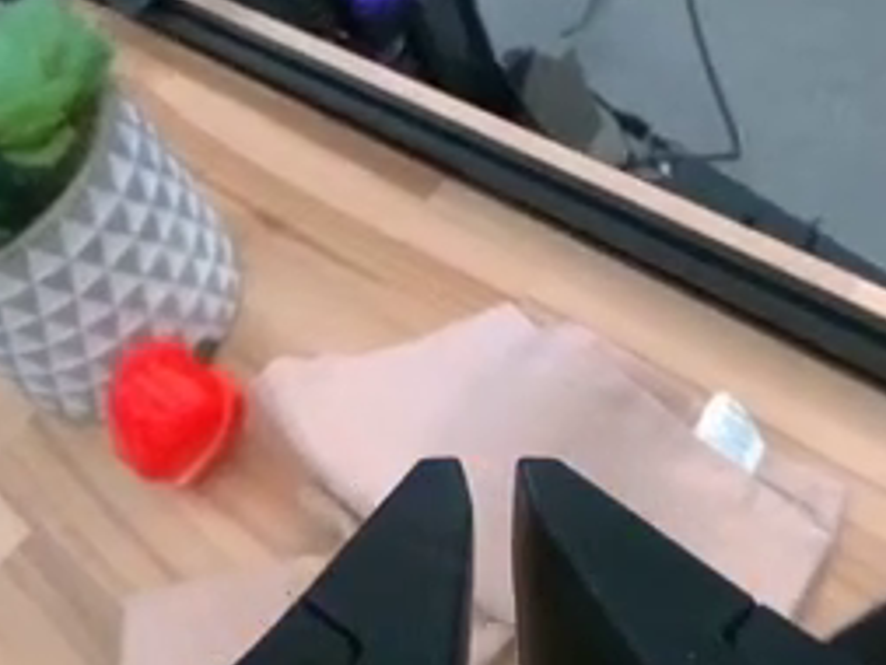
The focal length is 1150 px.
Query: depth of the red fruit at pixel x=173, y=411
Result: About 48.2 cm.
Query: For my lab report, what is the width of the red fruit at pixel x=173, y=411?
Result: About 6.4 cm across.
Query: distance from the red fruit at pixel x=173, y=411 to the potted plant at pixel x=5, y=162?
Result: About 12.1 cm, straight-line.
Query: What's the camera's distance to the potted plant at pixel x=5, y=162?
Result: The camera is 44.7 cm from the potted plant at pixel x=5, y=162.
